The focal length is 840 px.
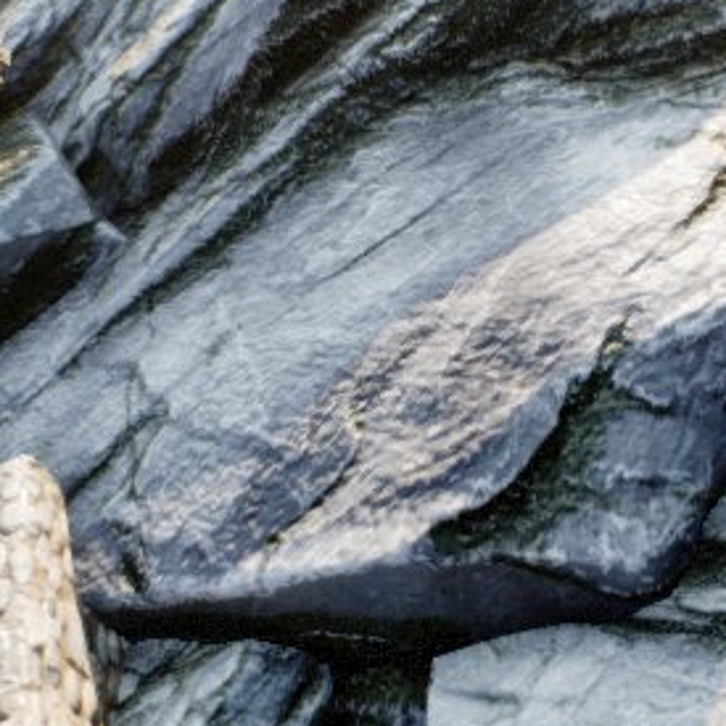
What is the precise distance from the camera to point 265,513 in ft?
20.3

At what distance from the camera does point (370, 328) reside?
267 inches

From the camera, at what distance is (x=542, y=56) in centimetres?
859

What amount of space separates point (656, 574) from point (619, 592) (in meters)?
0.26

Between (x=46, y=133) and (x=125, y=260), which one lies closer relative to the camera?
(x=125, y=260)

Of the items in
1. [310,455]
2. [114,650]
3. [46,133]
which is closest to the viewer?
[310,455]

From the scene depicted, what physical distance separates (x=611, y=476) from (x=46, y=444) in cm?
530

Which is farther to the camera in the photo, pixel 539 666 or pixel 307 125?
pixel 307 125

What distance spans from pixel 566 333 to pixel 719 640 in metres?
2.20

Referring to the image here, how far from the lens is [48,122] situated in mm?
11309

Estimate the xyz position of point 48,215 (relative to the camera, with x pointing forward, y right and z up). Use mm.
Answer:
(9383, -3157, 1555)

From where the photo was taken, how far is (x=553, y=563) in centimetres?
505

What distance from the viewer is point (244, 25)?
30.2 feet

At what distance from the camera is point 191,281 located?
870 cm

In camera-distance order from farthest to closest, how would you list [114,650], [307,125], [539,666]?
[307,125], [114,650], [539,666]

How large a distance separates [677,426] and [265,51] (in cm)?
610

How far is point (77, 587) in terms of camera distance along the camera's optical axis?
6825 mm

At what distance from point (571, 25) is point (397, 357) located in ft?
15.0

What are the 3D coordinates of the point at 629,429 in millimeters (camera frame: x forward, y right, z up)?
(5307, 1752, -425)

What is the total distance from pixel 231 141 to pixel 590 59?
3897mm

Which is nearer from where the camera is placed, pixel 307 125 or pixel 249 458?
pixel 249 458

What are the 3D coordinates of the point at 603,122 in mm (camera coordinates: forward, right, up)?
(7525, 2248, 2241)

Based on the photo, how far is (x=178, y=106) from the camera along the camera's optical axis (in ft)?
31.3
